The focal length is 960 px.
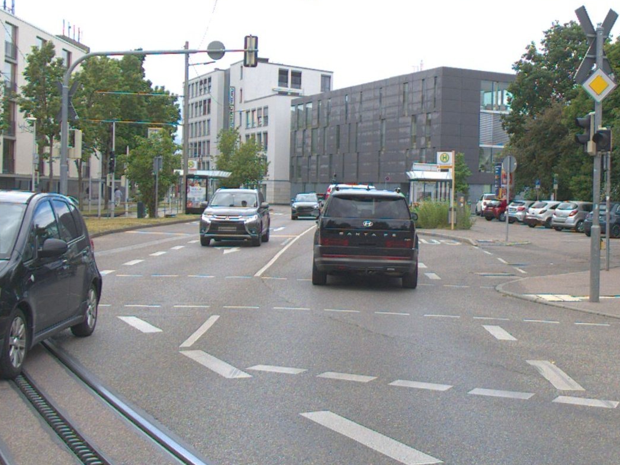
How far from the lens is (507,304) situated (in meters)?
15.2

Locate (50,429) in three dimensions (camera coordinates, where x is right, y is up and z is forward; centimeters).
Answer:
(-173, -125, 659)

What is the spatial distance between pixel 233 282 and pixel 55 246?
27.3ft

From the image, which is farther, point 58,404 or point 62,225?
point 62,225

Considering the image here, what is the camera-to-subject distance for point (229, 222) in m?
29.0

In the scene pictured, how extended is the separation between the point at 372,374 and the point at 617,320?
6228 millimetres

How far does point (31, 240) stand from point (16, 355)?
5.95 feet

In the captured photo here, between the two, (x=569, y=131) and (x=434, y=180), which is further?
(x=569, y=131)

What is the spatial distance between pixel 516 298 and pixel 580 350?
233 inches

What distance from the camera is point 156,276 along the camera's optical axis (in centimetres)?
1854

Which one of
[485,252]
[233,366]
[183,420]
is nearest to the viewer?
[183,420]

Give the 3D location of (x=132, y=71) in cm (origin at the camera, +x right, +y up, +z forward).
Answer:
(-1317, 1142, 7222)

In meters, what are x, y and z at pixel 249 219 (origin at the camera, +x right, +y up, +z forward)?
(-1.80, 0.38, 28.72)

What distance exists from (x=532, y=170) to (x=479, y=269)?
45058 millimetres

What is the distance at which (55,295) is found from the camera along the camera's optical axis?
30.6ft

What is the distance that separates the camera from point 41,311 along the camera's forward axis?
8912 millimetres

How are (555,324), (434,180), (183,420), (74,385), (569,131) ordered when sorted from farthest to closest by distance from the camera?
1. (569,131)
2. (434,180)
3. (555,324)
4. (74,385)
5. (183,420)

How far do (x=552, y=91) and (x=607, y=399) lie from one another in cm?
6175

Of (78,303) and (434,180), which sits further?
(434,180)

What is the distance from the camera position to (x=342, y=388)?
26.1ft

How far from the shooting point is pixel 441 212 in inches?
1813

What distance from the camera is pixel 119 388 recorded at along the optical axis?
7.86 metres

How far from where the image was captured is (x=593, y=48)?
203ft
